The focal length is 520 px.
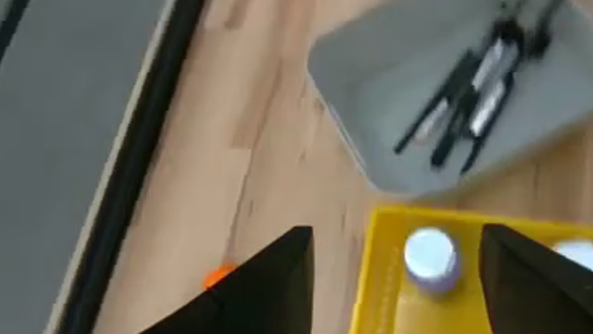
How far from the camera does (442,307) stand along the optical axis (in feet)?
1.165

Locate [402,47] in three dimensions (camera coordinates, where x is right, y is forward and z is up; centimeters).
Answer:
(8.6, 41.5, 9.7)

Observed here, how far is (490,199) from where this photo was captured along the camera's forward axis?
0.371 metres

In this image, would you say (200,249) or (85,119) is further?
(85,119)

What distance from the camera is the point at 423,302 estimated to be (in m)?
0.361

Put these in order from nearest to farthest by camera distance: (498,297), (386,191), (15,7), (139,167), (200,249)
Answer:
1. (498,297)
2. (386,191)
3. (200,249)
4. (139,167)
5. (15,7)

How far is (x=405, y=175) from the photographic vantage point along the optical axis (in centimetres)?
39.4

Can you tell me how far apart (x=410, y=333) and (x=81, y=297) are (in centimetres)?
26.7

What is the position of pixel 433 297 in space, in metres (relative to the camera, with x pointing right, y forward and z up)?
(0.097, 0.360, -0.092)

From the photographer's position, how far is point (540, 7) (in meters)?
0.387

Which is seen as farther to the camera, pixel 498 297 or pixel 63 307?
pixel 63 307

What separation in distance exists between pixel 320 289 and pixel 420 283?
12.2cm

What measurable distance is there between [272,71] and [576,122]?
260 mm

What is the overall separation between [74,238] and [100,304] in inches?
47.74

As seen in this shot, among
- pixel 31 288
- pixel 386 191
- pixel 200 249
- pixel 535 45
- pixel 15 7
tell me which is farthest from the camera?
pixel 15 7

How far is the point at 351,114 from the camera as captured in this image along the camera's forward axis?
41.0 centimetres

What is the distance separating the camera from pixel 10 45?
1941 mm

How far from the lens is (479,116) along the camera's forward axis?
384 millimetres

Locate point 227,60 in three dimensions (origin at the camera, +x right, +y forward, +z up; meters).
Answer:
(-0.063, 0.497, 0.100)

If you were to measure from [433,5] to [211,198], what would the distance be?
0.239 metres

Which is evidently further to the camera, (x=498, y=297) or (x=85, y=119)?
(x=85, y=119)

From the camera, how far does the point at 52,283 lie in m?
1.536

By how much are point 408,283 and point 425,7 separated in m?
0.207
